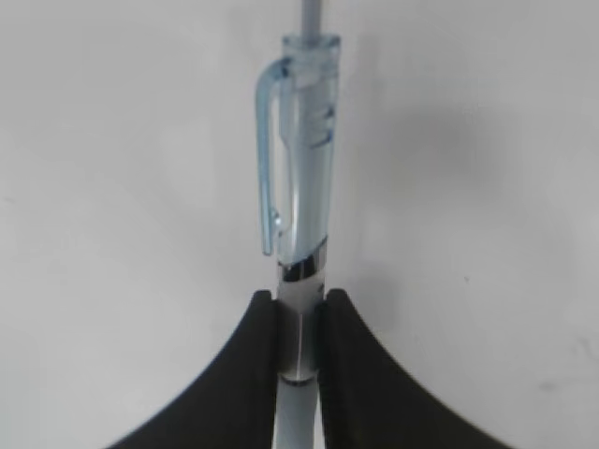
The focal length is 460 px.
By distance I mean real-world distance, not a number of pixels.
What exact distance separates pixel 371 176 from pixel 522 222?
5.2 cm

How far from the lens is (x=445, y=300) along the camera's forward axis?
0.539 ft

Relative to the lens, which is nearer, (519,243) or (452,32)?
(452,32)

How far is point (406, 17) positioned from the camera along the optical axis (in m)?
0.133

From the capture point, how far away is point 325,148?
0.147 meters

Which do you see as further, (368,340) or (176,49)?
(176,49)

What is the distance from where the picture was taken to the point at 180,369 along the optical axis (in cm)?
18.8

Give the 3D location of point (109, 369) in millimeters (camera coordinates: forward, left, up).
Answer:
(192, 79, -67)

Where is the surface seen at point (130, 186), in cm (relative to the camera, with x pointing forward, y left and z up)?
(16.3, 6.0, 0.7)

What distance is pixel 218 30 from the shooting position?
0.140 meters

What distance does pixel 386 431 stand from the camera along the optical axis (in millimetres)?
62

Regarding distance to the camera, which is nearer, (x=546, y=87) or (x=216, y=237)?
(x=546, y=87)

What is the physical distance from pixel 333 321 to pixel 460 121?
0.080 meters

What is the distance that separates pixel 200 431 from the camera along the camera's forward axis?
0.063 meters

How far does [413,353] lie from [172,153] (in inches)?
4.47

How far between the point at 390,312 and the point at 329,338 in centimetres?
8.0

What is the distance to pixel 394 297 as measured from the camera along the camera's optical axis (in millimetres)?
166

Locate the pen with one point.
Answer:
(304,224)
